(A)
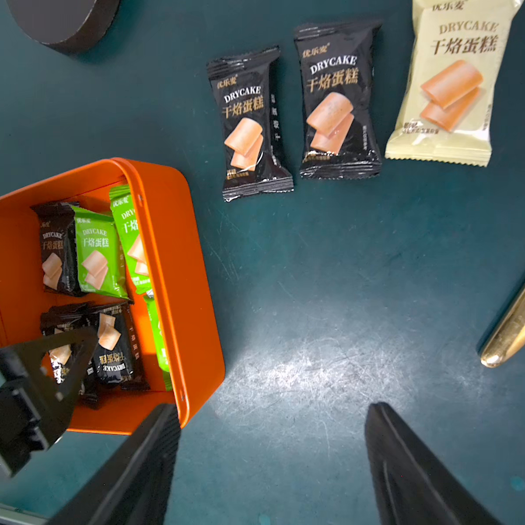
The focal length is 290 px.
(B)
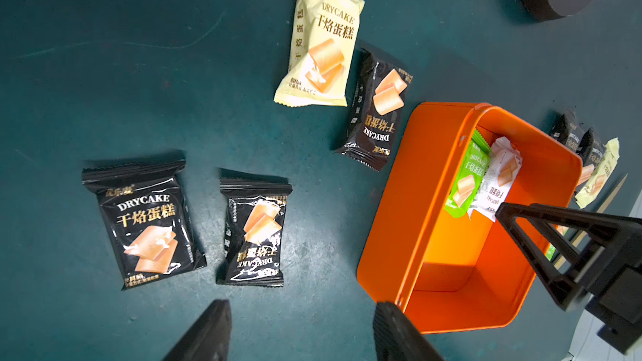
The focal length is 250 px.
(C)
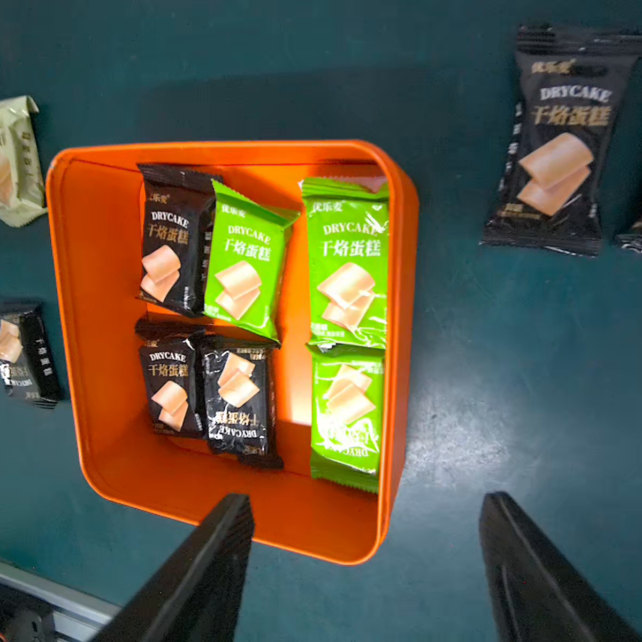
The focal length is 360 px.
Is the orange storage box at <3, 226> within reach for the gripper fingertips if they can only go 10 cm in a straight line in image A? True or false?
False
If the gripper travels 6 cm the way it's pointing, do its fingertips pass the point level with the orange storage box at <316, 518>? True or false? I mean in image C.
False
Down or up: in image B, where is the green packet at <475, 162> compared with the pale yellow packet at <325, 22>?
Down
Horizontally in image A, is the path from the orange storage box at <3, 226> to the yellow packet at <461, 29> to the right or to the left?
Right
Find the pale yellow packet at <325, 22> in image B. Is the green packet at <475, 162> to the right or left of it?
Right
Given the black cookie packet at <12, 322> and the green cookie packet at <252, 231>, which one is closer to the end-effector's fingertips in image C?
The green cookie packet
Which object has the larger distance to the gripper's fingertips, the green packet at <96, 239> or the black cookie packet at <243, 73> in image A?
The green packet
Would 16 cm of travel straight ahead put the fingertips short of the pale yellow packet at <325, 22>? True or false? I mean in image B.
False
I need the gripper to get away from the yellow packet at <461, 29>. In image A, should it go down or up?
Down
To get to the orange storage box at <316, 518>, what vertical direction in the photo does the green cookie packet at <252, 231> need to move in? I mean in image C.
Down
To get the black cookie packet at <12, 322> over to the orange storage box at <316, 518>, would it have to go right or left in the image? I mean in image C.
Right
